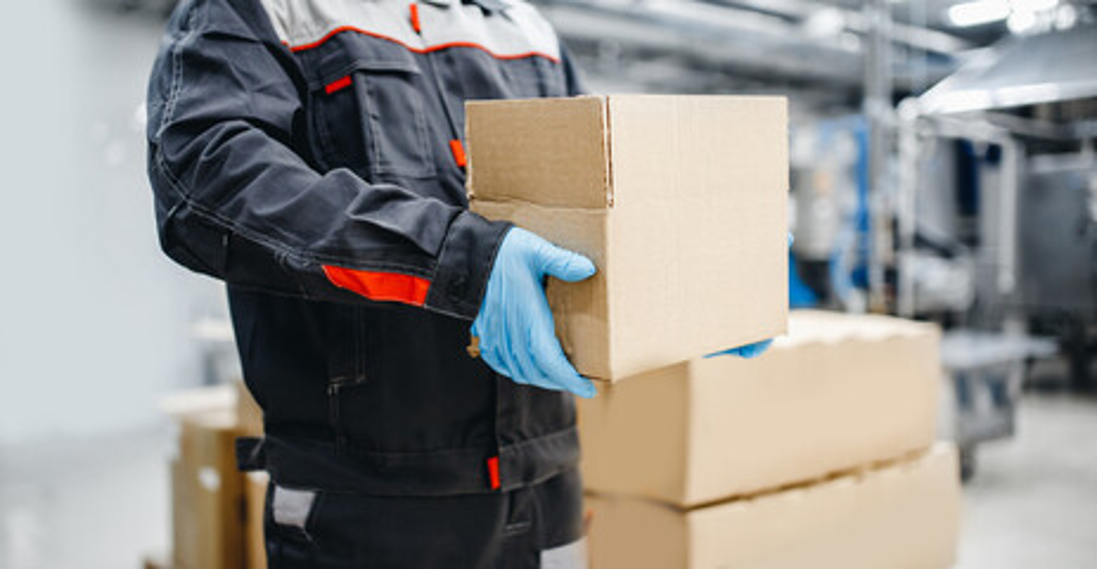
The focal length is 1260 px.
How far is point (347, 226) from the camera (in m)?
1.264
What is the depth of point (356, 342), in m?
1.437
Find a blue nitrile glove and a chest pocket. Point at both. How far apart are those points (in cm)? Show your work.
Blue nitrile glove: at (529, 314), depth ~ 127.6 cm
Chest pocket: at (373, 114), depth ~ 145.3 cm
Gap in the image plane ~ 29.1 cm
Depth gap = 145.3 - 127.6 = 17.7 cm
Distance = sqrt(gap in the image plane**2 + depth gap**2) = sqrt(29.1**2 + 17.7**2) = 34.1 cm
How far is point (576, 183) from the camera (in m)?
1.279
